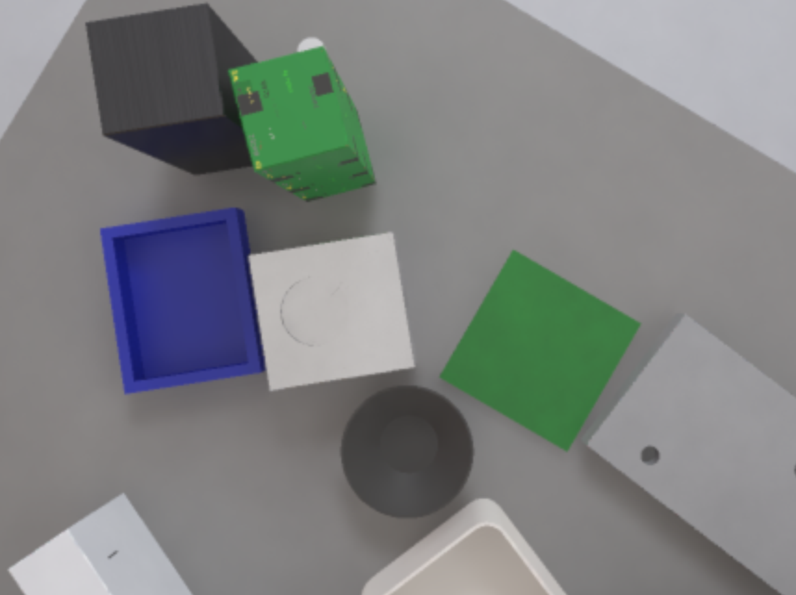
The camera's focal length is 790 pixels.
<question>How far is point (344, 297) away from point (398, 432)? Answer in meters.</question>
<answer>0.11 m</answer>
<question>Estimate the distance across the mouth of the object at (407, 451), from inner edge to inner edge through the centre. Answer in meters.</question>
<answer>0.09 m</answer>
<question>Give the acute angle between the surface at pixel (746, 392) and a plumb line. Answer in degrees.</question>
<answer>90 degrees</answer>
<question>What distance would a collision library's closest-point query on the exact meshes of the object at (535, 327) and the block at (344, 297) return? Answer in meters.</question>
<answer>0.02 m</answer>
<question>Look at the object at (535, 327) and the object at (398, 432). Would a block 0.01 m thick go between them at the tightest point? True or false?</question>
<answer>true</answer>
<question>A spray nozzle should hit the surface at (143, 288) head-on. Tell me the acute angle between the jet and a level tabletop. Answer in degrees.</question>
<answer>90 degrees</answer>
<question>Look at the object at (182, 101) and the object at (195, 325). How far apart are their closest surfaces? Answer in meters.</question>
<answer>0.03 m</answer>
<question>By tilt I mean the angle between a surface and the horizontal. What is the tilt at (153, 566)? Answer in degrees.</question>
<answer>90 degrees</answer>
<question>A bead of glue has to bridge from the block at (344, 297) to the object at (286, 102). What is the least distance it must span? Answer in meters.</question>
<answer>0.03 m</answer>
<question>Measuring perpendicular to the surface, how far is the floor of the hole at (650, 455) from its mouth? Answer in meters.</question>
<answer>0.01 m</answer>
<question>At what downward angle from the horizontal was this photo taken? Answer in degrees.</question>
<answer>86 degrees</answer>
